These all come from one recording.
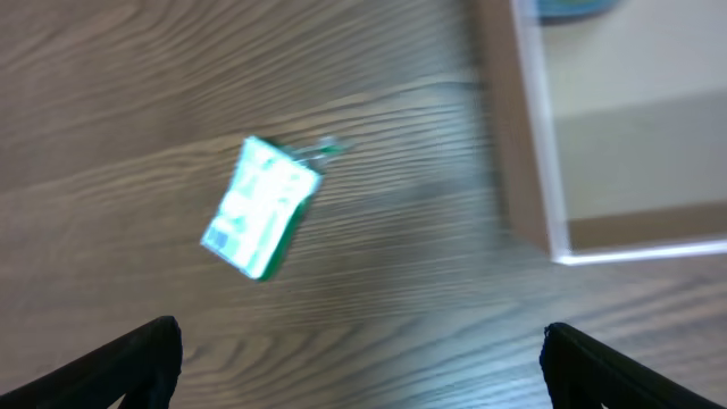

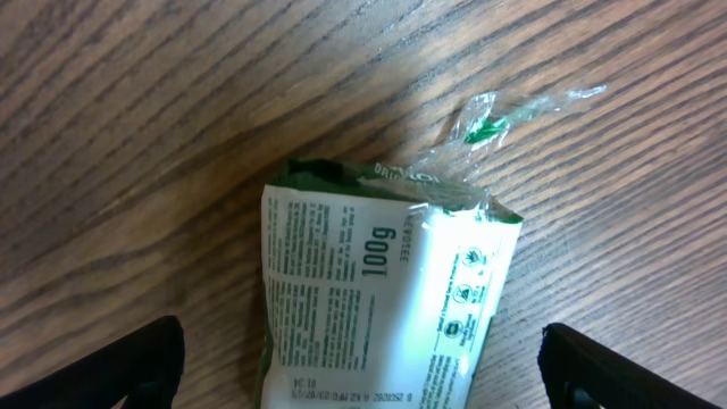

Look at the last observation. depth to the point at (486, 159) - 10 centimeters.
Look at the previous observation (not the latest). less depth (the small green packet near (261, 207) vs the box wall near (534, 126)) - The box wall.
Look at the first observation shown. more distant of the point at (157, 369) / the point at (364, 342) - The point at (364, 342).
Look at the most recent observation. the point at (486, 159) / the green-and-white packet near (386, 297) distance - 5 centimeters.
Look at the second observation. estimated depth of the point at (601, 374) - 7 centimeters.
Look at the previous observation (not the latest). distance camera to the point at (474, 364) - 26 centimeters.
